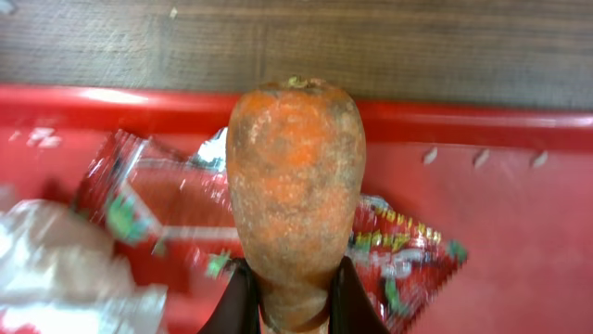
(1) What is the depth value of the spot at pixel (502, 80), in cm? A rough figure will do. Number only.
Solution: 11
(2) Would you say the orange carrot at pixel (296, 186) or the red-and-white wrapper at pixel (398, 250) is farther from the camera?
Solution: red-and-white wrapper
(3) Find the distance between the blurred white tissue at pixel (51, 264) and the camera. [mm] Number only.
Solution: 77
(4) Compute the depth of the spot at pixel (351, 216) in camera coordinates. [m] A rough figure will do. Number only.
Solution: 0.08
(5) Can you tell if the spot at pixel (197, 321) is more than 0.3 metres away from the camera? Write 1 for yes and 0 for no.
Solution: 0
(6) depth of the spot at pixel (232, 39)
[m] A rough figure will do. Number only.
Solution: 0.11
